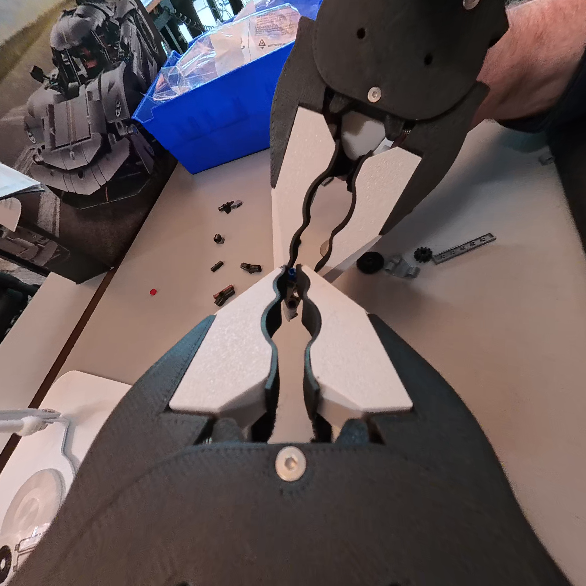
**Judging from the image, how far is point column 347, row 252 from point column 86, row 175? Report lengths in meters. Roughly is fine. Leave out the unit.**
0.38

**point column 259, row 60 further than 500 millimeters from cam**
No.

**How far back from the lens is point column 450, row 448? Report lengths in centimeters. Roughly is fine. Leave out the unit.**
6

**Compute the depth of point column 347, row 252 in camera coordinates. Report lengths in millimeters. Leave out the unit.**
143

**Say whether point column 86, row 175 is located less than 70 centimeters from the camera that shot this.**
Yes.

